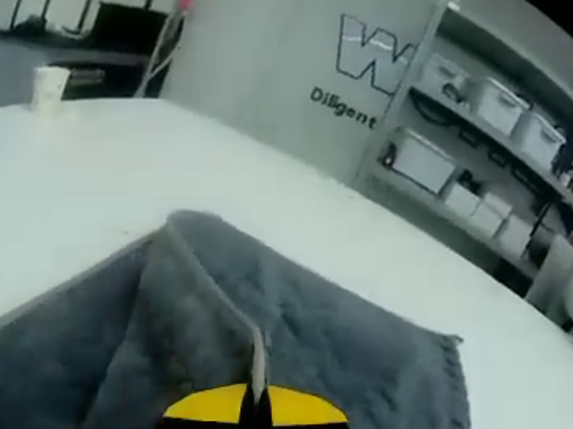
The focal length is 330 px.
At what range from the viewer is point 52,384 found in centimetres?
12.8

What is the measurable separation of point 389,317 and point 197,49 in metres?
2.496

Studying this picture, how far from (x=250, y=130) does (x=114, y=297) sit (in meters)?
2.412

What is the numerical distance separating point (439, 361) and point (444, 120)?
2.302 m

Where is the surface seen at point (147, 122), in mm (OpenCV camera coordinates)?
(-295, -204, 649)

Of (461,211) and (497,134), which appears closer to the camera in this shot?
(497,134)

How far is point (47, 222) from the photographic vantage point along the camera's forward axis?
0.828ft

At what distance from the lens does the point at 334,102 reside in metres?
2.365

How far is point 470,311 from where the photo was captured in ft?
1.687

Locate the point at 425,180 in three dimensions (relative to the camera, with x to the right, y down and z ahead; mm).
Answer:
(921, -234, 2041)

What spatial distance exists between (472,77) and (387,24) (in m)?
0.731

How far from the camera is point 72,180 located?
1.088 feet

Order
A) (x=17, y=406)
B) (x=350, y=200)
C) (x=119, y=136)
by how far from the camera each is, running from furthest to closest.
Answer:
1. (x=350, y=200)
2. (x=119, y=136)
3. (x=17, y=406)

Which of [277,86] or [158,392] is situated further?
[277,86]

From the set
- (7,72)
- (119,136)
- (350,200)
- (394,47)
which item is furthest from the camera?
(394,47)

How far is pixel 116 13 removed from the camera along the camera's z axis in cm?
263.0

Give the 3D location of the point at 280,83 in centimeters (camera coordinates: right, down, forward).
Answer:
(-2.8, -99.8, 237.2)

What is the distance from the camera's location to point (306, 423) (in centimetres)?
8.2

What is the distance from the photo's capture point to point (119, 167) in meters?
0.412

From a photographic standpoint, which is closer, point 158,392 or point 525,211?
point 158,392

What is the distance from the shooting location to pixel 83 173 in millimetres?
356

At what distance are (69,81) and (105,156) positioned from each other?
70.68 inches

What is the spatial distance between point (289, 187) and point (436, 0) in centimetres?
233.2
